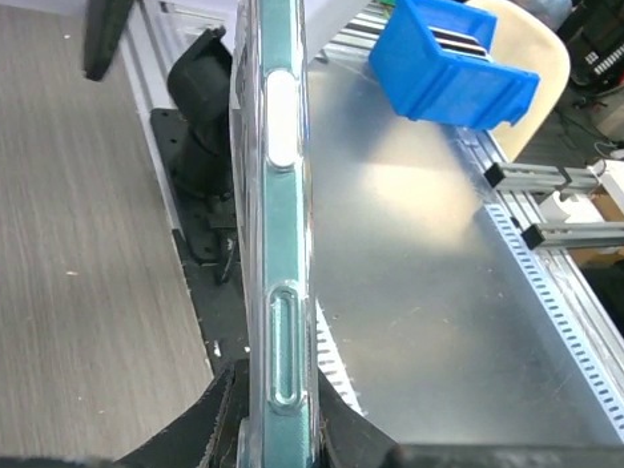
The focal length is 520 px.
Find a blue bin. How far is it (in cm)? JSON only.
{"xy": [435, 85], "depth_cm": 71.5}
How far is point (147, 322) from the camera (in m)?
0.438
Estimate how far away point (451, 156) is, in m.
0.770
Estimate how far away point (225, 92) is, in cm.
41.7
